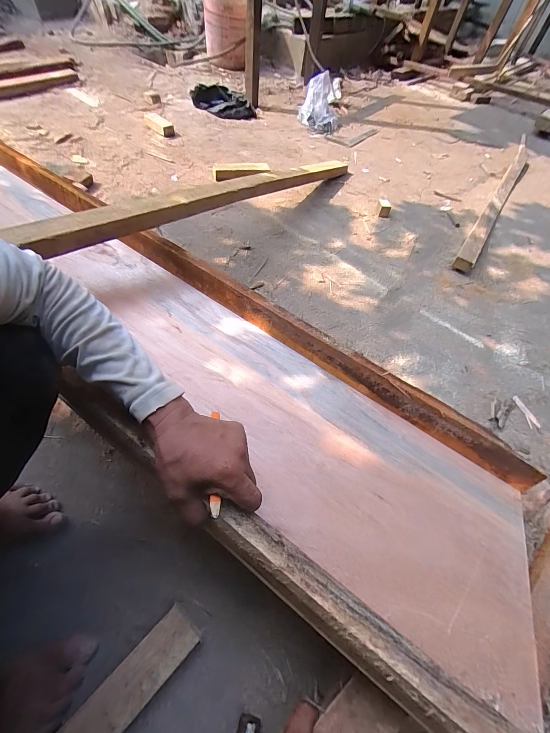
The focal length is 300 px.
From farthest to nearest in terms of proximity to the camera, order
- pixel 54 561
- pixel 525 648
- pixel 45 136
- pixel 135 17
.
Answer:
pixel 135 17
pixel 45 136
pixel 54 561
pixel 525 648

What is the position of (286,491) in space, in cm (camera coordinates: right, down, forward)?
(1.5, 16.9, 39.9)

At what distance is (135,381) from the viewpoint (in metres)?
0.302

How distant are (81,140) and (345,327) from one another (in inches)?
49.41

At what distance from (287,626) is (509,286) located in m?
1.117

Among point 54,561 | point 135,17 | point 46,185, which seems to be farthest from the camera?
point 135,17

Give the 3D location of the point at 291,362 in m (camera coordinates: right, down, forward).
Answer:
(0.034, -0.007, 0.599)

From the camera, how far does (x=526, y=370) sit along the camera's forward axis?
77.3cm

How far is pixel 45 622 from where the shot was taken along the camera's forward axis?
0.412 m

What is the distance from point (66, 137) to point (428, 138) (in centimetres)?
168.3

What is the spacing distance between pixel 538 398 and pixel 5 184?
1.518m

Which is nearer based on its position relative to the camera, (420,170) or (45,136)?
(45,136)

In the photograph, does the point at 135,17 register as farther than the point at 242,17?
Yes

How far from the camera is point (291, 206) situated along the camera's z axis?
3.661ft

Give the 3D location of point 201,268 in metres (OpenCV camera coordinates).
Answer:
(-0.166, -0.221, 0.668)

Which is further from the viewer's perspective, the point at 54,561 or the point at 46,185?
the point at 46,185

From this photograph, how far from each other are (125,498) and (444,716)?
19.38 inches

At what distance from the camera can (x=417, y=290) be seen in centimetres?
91.9

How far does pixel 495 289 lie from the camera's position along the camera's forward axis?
0.953 meters

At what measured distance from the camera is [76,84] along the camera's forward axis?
1.390 m

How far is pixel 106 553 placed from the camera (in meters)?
0.476

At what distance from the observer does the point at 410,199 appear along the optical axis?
120.7cm

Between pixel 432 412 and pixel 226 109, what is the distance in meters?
1.647
